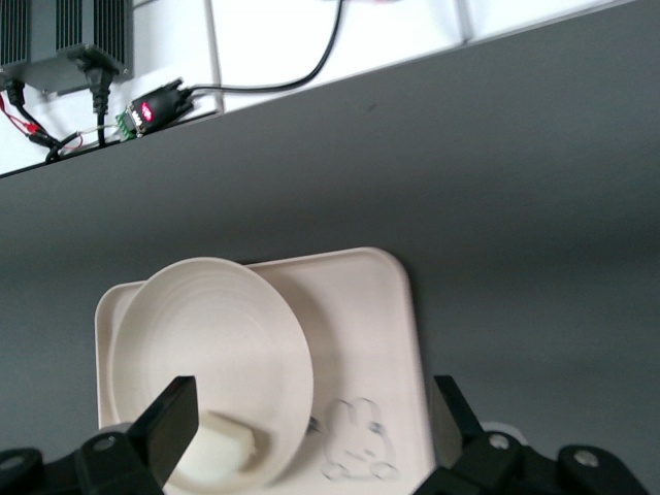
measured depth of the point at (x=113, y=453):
0.103 m
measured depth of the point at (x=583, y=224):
0.299 m
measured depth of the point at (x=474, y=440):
0.106 m
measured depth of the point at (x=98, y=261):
0.412 m
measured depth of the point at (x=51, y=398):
0.409 m
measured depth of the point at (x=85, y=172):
0.428 m
